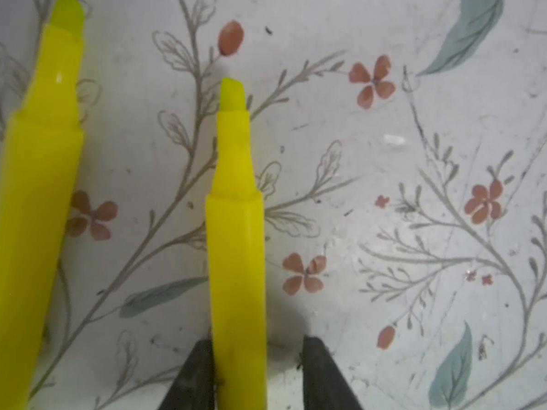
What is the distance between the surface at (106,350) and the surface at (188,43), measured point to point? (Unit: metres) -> 0.081 metres
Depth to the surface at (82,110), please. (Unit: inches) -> 2.8 inches
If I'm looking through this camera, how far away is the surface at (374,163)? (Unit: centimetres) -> 8.3 centimetres
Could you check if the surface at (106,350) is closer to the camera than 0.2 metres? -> Yes
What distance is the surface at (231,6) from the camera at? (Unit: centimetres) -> 6.9 centimetres
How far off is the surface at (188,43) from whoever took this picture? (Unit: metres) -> 0.070 metres
